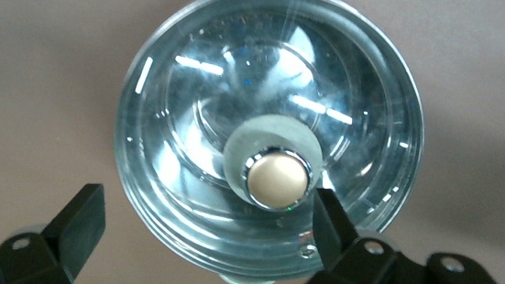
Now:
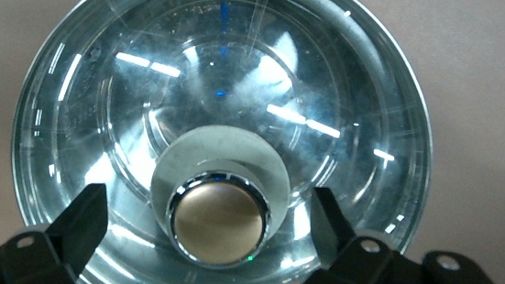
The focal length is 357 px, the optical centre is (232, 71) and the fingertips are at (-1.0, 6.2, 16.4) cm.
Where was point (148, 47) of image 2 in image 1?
[198, 51]
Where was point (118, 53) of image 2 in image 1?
[176, 56]
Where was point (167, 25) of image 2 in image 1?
[215, 32]
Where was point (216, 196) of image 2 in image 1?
[276, 163]
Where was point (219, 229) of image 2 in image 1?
[279, 185]
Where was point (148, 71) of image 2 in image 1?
[201, 69]
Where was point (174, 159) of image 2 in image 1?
[241, 139]
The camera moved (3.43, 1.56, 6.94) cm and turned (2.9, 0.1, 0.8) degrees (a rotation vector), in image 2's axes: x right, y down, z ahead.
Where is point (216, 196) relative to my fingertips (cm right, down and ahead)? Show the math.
Same point in image 1: (276, 163)
Lens distortion: small
Corrected for the turn = (276, 163) rotated by (-2.9, -0.1, -0.8) degrees = (277, 182)
Parallax in x = 277 - 216 = 61 px
Pixels from centre = 277 - 232 = 45 px
Depth = (focal length * move right - pixels from centre * move ahead) / parallax = (357 * 3.43 - 45 * 6.94) / 61 = (1224.51 - 312.3) / 61 = 912.21 / 61 = 15.0 cm
Right of the camera = (x - centre x) * depth / focal length = (216 - 232) * 15.0 / 357 = -0.7 cm
Down from the camera = (y - centre y) * depth / focal length = (196 - 71) * 15.0 / 357 = 5.3 cm
From the fingertips = (right, down, depth) - fingertips = (-0.7, 5.3, 15.0) - (-1.0, 6.2, 16.4) = (0.3, -0.9, -1.4) cm
Between the fingers? maybe
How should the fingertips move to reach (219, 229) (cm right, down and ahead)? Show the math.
Same point in image 1: (279, 185)
Lens distortion: small
Corrected for the turn = (279, 185) rotated by (-2.9, -0.1, -0.8) degrees = (281, 205)
Parallax in x = 281 - 219 = 62 px
Pixels from centre = 281 - 232 = 49 px
Depth = (focal length * move right - pixels from centre * move ahead) / parallax = (357 * 3.43 - 49 * 6.94) / 62 = (1224.51 - 340.06) / 62 = 884.45 / 62 = 14.3 cm
Right of the camera = (x - centre x) * depth / focal length = (219 - 232) * 14.3 / 357 = -0.5 cm
Down from the camera = (y - centre y) * depth / focal length = (229 - 71) * 14.3 / 357 = 6.3 cm
From the fingertips = (right, down, depth) - fingertips = (-0.5, 6.3, 14.3) - (-1.0, 6.2, 16.4) = (0.5, 0.1, -2.1) cm
Between the fingers? yes
